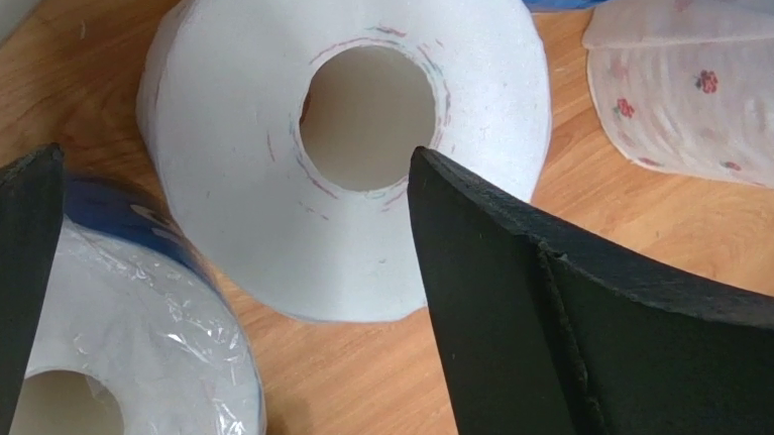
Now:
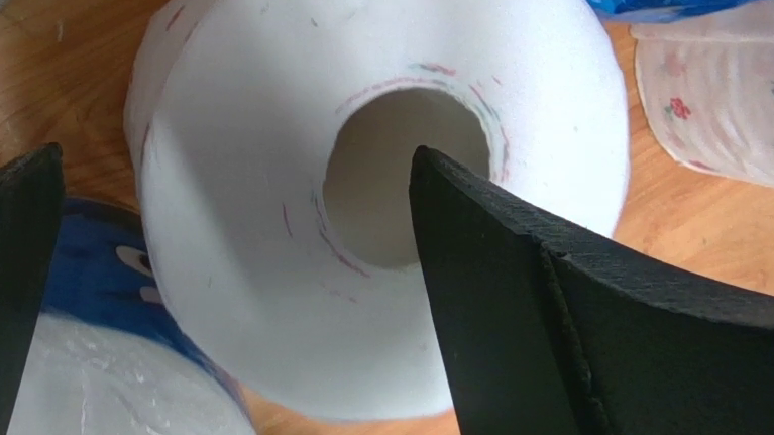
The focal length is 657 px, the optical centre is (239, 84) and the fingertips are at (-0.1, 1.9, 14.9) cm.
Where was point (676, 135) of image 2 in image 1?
[624, 133]
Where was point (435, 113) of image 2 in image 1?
[390, 68]
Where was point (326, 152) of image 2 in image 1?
[302, 94]
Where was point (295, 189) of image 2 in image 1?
[277, 122]
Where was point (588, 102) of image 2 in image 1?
[514, 63]
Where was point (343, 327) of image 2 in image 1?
[316, 239]
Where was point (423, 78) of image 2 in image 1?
[379, 38]
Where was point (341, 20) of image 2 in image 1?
out of view
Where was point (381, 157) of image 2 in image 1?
[348, 104]
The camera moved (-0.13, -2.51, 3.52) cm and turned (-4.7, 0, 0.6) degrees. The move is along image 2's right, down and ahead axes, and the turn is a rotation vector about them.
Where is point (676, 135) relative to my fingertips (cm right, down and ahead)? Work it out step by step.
Same point in image 1: (624, 133)
Lens distortion: small
With the camera's turn undone = (624, 133) rotated by (4.7, 0, -0.6) degrees = (623, 75)
Shift in y = 75 - 135 = -60 px
Pixels from centre = 75 - 84 = -9 px
Depth = (focal length * move down - pixels from centre * move ahead) / shift = (657 * (-2.51) - (-9) * 3.52) / (-60) = (-1649.07 - (-31.68)) / (-60) = -1617.39 / (-60) = 27.0 cm
Right of the camera: about 18.2 cm
Down from the camera: about 2.1 cm
From the fingertips = (right, down, depth) - fingertips = (18.2, 2.1, 27.0) - (-0.1, 1.9, 14.9) = (18.3, 0.2, 12.1) cm
Between the fingers? no
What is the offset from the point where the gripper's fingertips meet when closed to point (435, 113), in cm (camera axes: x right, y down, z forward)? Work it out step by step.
Same point in image 1: (390, 68)
Lens distortion: small
With the camera's turn undone = (390, 68) rotated by (4.7, 0, -0.6) degrees = (390, 12)
Shift in y = 12 - 113 = -101 px
Pixels from centre = 12 - 84 = -72 px
Depth = (focal length * move down - pixels from centre * move ahead) / shift = (657 * (-2.51) - (-72) * 3.52) / (-101) = (-1649.07 - (-253.44)) / (-101) = -1395.63 / (-101) = 13.8 cm
Right of the camera = (x - centre x) * depth / focal length = (435 - 239) * 13.8 / 657 = 4.1 cm
Down from the camera = (y - centre y) * depth / focal length = (113 - 84) * 13.8 / 657 = 0.6 cm
From the fingertips = (right, down, depth) - fingertips = (4.1, 0.6, 13.8) - (-0.1, 1.9, 14.9) = (4.2, -1.3, -1.1) cm
Between the fingers? maybe
